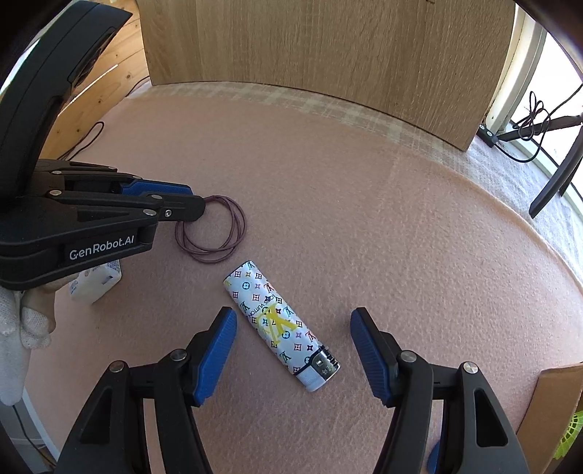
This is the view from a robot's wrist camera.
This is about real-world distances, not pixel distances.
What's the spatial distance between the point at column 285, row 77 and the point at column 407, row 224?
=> 0.228m.
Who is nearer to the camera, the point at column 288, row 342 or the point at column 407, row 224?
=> The point at column 288, row 342.
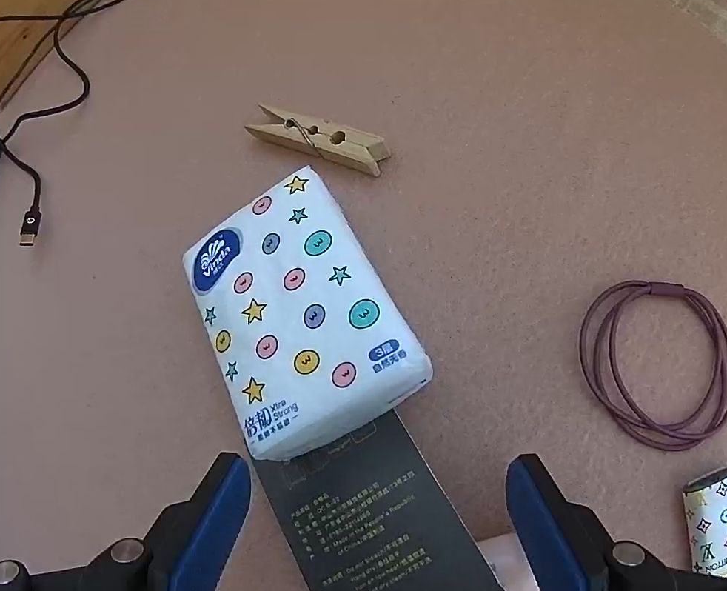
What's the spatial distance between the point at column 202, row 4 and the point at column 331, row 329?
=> 0.242m.
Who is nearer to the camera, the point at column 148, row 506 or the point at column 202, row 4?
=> The point at column 148, row 506.
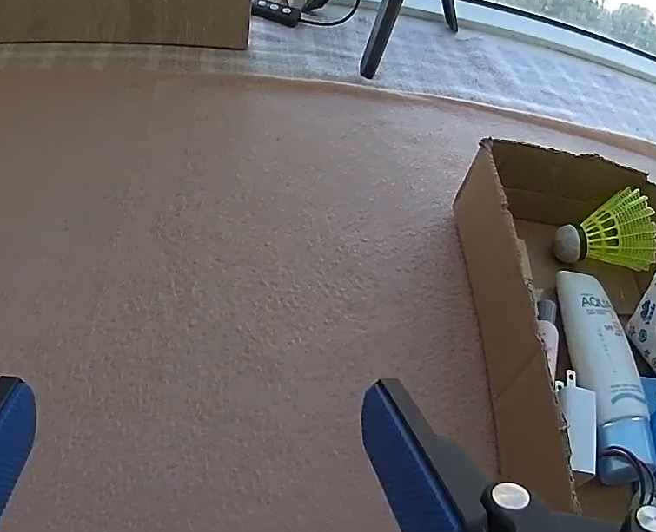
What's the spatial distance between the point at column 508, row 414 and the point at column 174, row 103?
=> 0.325m.
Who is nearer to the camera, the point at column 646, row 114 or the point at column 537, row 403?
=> The point at column 537, row 403.
